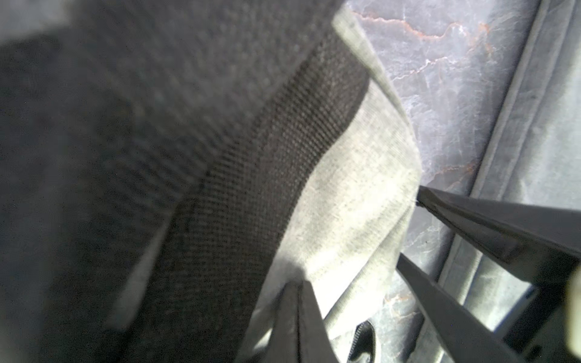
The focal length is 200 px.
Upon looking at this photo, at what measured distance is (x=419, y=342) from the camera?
178mm

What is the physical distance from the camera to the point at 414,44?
0.133 metres

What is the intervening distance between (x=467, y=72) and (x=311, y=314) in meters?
0.197

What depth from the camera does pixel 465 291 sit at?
15.6 cm

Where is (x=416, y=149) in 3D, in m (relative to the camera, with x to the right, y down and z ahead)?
(0.082, -0.018, 0.133)

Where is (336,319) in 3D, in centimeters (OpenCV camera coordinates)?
(2.6, 7.6, 11.7)

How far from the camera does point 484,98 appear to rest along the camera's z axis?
16.9 centimetres

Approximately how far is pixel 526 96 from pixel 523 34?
0.201 ft

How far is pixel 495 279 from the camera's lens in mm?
149

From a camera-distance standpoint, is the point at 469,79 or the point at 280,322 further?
the point at 469,79

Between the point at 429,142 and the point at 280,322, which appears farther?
the point at 429,142

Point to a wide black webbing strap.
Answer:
[251, 188]

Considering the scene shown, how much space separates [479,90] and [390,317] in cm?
18.7

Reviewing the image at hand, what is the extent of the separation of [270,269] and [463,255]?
16.4 centimetres

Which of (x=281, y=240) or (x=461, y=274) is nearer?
(x=281, y=240)

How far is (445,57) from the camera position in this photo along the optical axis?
145 millimetres

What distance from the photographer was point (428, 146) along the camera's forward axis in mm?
150

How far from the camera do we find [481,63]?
6.33 inches
